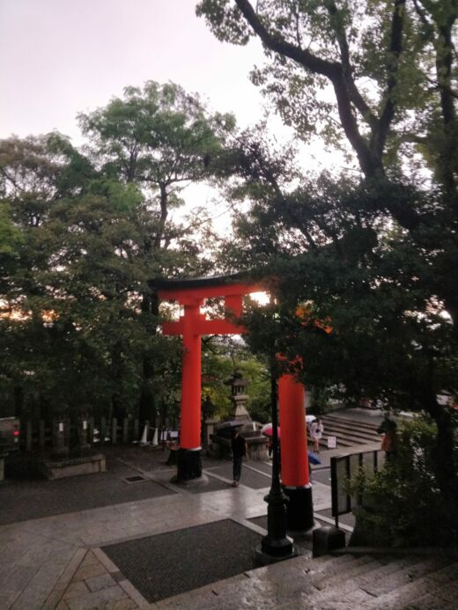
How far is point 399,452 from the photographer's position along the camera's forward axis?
6.07 meters

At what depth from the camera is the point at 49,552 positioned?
22.5 ft

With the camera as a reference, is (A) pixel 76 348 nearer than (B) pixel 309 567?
No

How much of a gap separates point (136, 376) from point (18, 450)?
5.77 metres

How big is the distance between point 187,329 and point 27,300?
427 centimetres

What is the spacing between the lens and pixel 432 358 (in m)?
4.79

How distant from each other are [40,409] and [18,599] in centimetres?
1038

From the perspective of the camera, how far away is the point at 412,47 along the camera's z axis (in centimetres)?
700

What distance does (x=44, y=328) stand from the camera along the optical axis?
10773 mm

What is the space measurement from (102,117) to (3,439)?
1164cm

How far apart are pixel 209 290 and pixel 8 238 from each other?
5270 mm

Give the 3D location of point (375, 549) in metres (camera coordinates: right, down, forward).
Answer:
(2.08, 3.47, 5.71)

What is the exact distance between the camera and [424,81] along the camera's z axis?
645 centimetres

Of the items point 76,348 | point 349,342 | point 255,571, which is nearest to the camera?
point 349,342

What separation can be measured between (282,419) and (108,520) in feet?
13.6

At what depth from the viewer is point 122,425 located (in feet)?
52.7

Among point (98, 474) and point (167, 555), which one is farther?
point (98, 474)

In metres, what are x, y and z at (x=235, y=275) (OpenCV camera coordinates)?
(0.12, -0.52, 7.20)

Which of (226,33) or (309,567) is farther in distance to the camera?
(226,33)

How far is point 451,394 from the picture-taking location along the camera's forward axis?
4.89 m

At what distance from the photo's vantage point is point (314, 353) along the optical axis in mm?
4949

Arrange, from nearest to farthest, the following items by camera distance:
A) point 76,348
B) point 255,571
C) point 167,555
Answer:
point 255,571 < point 167,555 < point 76,348

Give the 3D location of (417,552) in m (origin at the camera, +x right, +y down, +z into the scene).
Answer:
(2.43, 3.18, 5.18)
